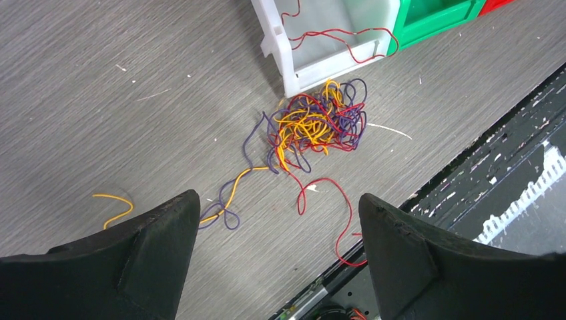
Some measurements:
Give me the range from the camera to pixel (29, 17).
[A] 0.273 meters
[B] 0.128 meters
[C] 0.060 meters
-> [A]
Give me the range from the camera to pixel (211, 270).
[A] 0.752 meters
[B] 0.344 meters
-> [B]
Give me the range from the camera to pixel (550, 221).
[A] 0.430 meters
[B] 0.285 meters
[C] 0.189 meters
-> [A]
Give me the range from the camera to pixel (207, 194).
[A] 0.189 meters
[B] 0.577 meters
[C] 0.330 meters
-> [C]
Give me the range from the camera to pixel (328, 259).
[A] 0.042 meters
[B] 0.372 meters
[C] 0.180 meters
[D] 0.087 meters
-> [B]
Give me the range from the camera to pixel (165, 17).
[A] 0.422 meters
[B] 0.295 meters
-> [B]
